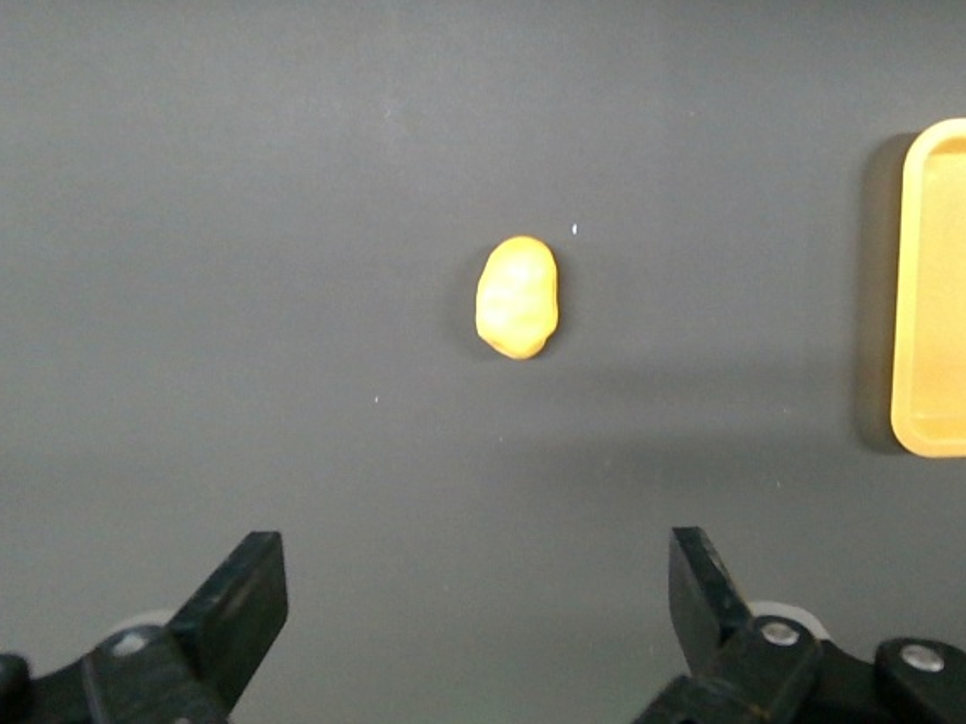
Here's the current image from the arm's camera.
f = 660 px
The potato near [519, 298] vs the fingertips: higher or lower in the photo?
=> higher
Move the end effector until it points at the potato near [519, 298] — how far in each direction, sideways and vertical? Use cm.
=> 0.9 centimetres to the right / 5.2 centimetres up
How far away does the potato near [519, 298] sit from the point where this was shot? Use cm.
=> 49.0 centimetres
